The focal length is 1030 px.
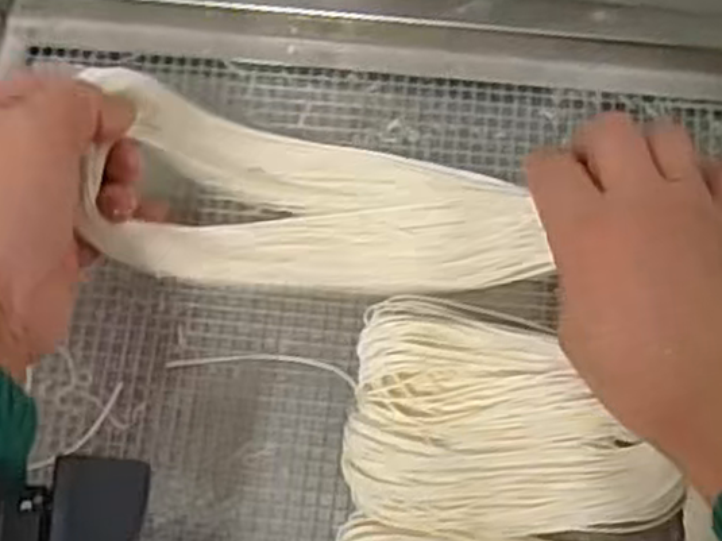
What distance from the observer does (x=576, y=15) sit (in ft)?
1.532

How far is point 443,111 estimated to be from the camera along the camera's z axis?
48.4 cm

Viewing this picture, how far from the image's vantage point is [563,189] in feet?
1.331

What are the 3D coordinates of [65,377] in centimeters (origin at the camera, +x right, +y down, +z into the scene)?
(-12.7, 4.6, 44.5)

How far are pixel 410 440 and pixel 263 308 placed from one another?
0.094m

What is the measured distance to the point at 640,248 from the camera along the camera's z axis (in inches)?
14.88

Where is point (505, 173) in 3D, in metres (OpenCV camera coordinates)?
(0.066, -0.044, 0.466)

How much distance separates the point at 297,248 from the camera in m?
0.443

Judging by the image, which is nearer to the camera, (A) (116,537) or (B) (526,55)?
(A) (116,537)

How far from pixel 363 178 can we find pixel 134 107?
0.106 m

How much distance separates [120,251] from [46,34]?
0.457 ft

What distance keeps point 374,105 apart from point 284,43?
0.054 m

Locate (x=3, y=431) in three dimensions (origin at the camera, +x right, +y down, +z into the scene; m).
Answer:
(-0.109, 0.049, 0.316)

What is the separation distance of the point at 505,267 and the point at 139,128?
0.523 feet

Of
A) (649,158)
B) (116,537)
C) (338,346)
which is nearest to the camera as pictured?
(116,537)

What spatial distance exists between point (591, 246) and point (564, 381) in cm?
6.1

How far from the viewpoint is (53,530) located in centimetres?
32.4

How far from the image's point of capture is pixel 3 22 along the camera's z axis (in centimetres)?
50.1

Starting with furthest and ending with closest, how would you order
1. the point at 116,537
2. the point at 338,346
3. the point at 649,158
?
the point at 338,346 → the point at 649,158 → the point at 116,537

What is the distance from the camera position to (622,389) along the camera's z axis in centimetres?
36.8

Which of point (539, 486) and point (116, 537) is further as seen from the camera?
point (539, 486)

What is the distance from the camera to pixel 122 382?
444 millimetres
